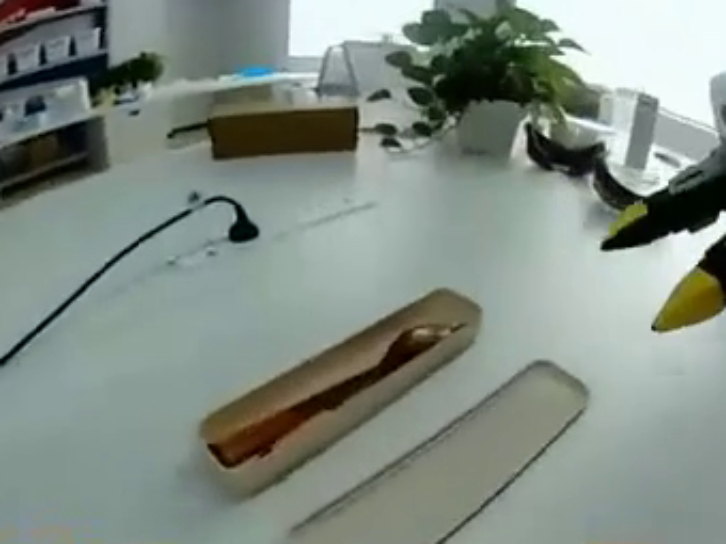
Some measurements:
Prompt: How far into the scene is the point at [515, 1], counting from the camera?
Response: The depth of the point at [515, 1] is 2316 millimeters.

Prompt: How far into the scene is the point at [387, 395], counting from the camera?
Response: The depth of the point at [387, 395] is 287 millimeters.

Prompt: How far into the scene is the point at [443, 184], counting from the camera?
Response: The depth of the point at [443, 184] is 725 millimeters.

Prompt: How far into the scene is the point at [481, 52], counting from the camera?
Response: The depth of the point at [481, 52] is 850 millimeters.

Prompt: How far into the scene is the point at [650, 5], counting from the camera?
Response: The depth of the point at [650, 5] is 1742 millimeters.

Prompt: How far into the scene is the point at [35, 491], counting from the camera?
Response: The depth of the point at [35, 491] is 209 millimeters.

